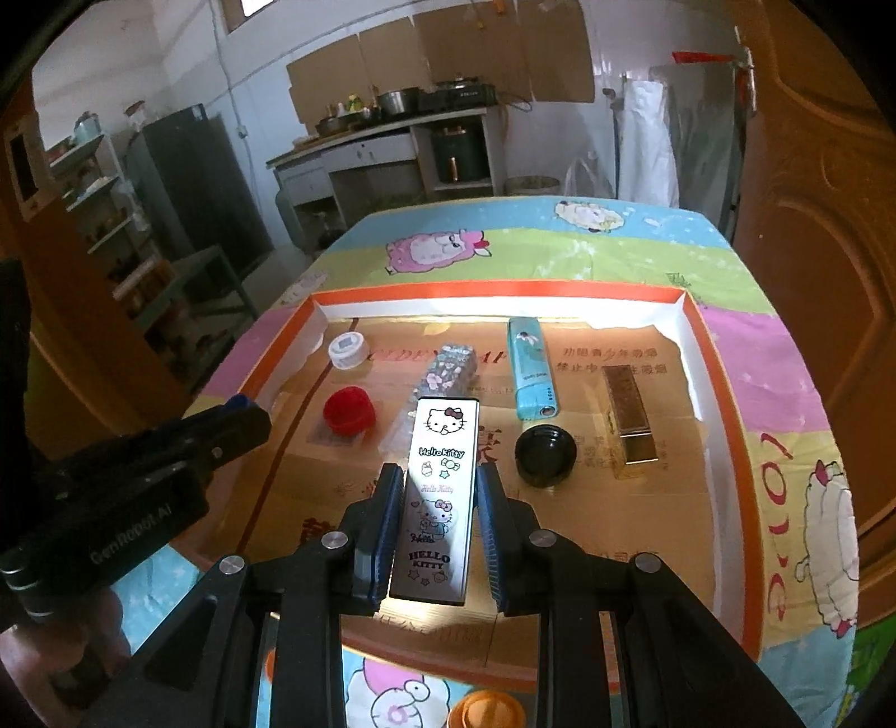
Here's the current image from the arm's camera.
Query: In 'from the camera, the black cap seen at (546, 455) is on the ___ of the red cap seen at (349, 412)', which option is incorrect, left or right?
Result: left
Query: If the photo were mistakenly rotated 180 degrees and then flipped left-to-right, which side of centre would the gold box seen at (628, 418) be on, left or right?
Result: right
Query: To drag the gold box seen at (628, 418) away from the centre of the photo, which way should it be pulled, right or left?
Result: right
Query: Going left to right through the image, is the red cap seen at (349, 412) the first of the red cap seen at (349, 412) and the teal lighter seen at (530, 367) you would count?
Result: yes
